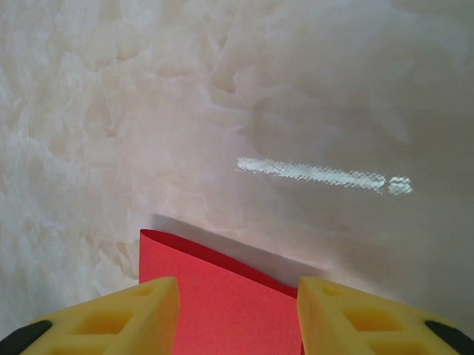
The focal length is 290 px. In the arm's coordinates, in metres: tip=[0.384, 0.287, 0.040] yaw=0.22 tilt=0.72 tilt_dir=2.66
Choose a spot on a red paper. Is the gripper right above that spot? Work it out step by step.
Red paper: pixel (238, 310)
Spot straight below the gripper: (278, 267)
Offset right in the image: about -0.018 m
Offset up in the image: about -0.022 m
Image right, in the arm's axes = (cos(yaw), sin(yaw)) = (cos(0.22), sin(0.22)) = (0.976, 0.218)
Image up, in the arm's axes = (-sin(yaw), cos(yaw)) = (-0.218, 0.976)
Move = offset right * image right + offset up * image up = -0.018 * (0.976, 0.218) + (-0.022) * (-0.218, 0.976) = (-0.013, -0.025) m
Target = tip + move = (0.384, 0.287) + (-0.013, -0.025) = (0.371, 0.262) m
Distance to move = sqrt((-0.013)^2 + (-0.025)^2) = 0.028 m
Lined up (within 0.02 m)? 0.028 >= 0.02, so no
